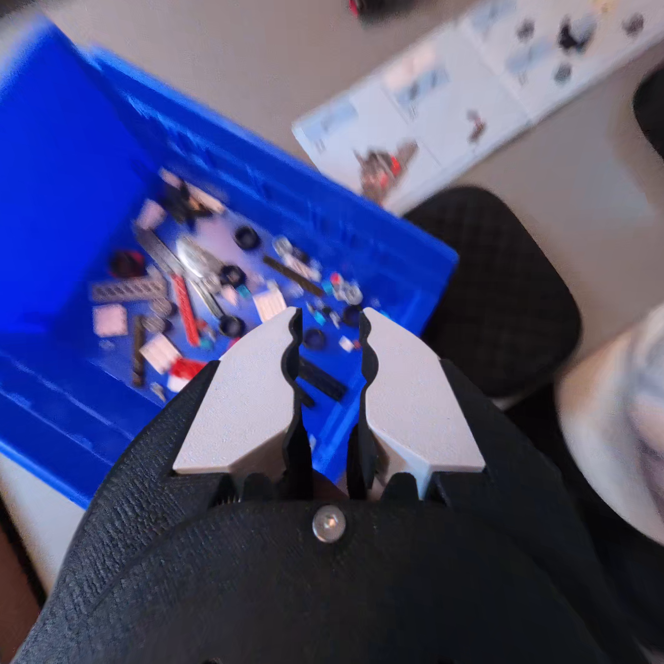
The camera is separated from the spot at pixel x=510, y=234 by 240 millimeters.
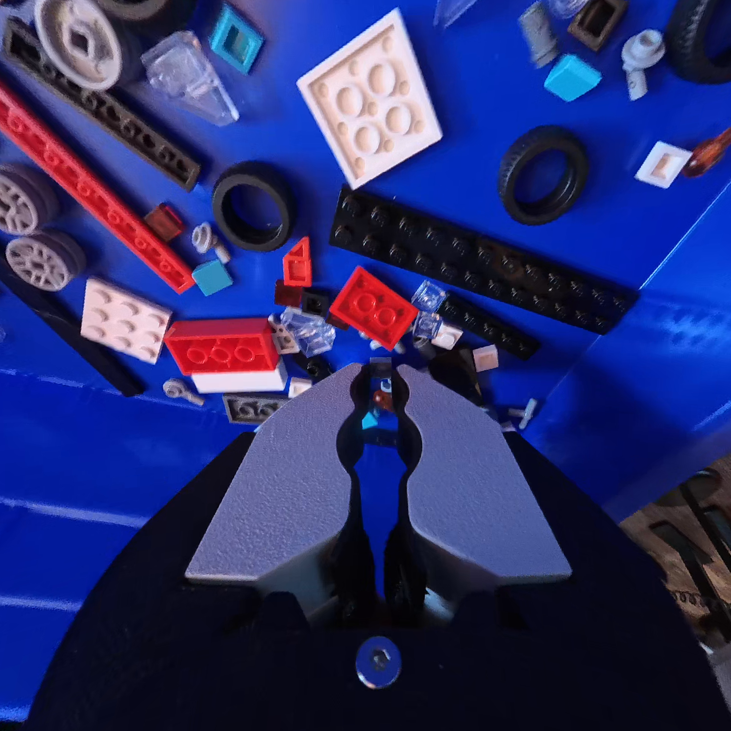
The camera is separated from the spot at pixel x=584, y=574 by 59 millimeters.
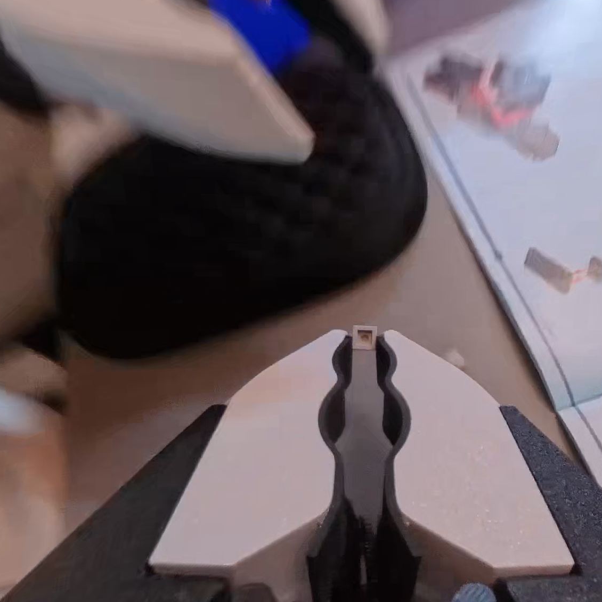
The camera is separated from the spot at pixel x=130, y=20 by 90 millimeters.
